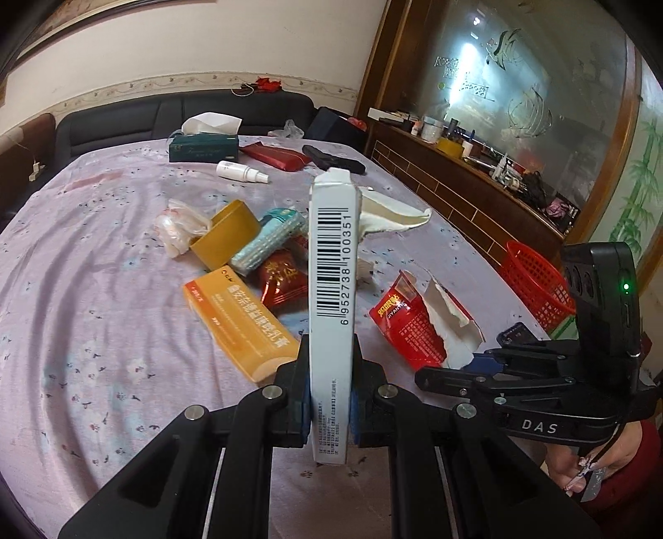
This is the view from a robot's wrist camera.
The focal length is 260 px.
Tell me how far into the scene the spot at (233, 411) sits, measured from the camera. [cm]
Maybe 6.9 cm.
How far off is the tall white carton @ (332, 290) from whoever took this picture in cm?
Estimated at 7.5 cm.
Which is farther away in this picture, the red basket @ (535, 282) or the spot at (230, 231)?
The red basket @ (535, 282).
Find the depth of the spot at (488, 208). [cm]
The spot at (488, 208) sits about 70.6 cm away.
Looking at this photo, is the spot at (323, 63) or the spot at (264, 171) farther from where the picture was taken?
The spot at (323, 63), I'd say.
